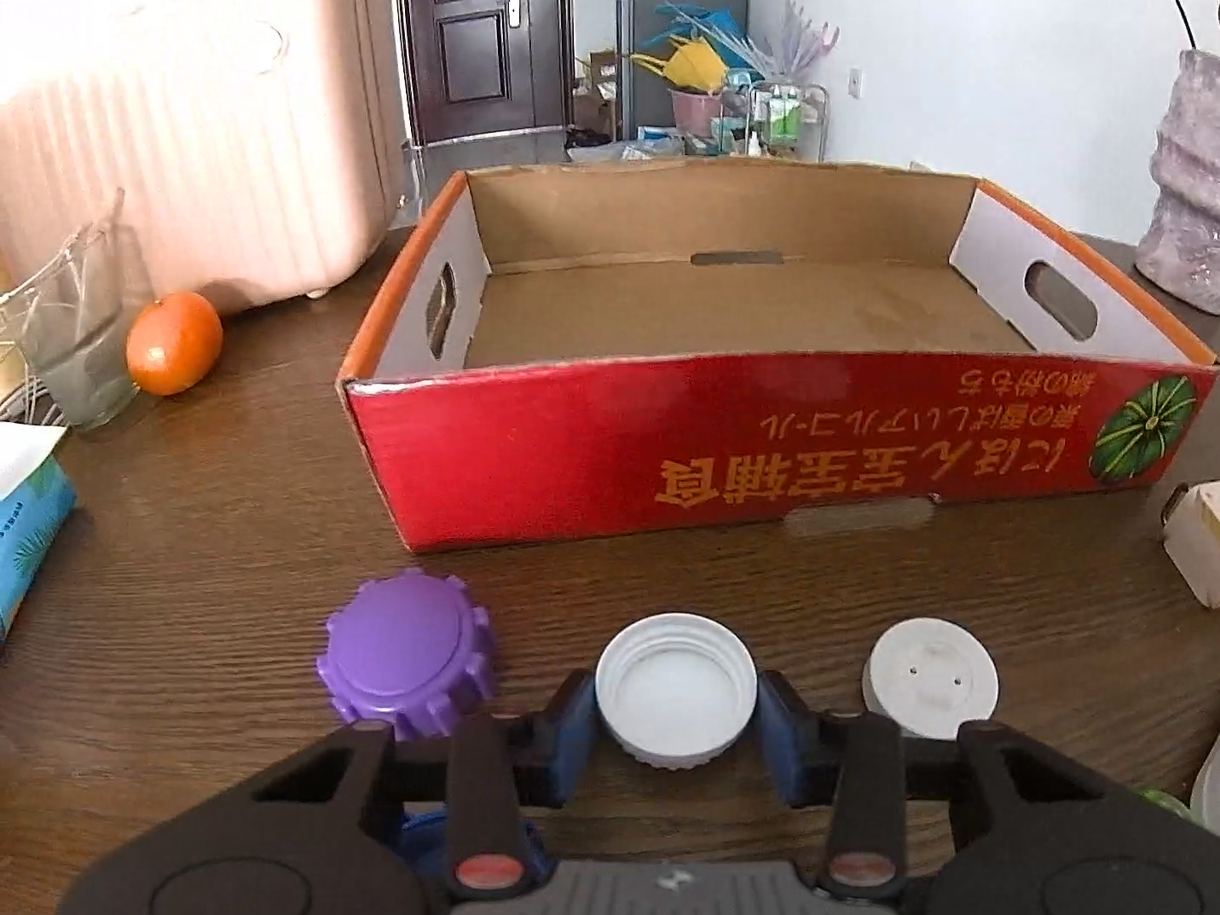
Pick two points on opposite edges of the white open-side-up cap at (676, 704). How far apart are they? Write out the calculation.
Physical size ≈ 3.9 cm
Edges: (676, 612), (676, 769)
Size in pixels = 769 − 612 = 157 px
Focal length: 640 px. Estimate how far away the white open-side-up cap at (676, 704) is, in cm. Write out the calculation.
Distance from the camera = focal length × physical size / size in pixels = 640 × 3.9 / 157 = 15.9 cm
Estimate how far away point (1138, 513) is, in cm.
22.9
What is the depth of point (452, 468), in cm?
17.9
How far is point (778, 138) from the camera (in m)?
1.582
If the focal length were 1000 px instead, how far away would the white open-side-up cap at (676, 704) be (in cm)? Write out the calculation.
Distance from the camera = focal length × physical size / size in pixels = 1000 × 3.9 / 157 = 24.8 cm
